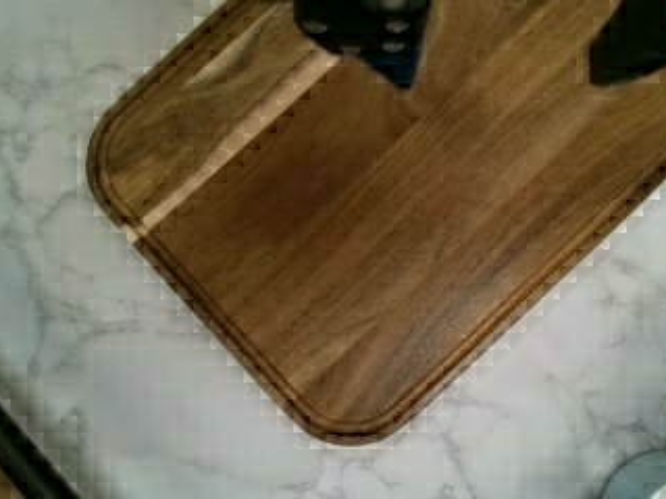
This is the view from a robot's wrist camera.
Less than 20 cm from the camera: is that where the spot at pixel (348, 344) is? (Y/N) N.
What's the distance to the spot at pixel (296, 190) from the camera position, in centimetres? 46.0 cm.
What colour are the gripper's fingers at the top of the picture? The gripper's fingers are black.
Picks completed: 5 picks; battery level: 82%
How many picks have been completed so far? 5 picks
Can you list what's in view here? I can see a wooden board with a groove around its edge, a white marbled surface, two dark gripper fingers, a dark strip at the lower left and part of a rounded bluish-grey object at the lower right.
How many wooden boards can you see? There is one wooden board.
How far away from the viewer does the tray at (396, 219) sit, in centimetres? 45.1 cm.
Determine the distance from the tray at (396, 219) to the spot at pixel (26, 414). [centimetres] 29.6 cm.
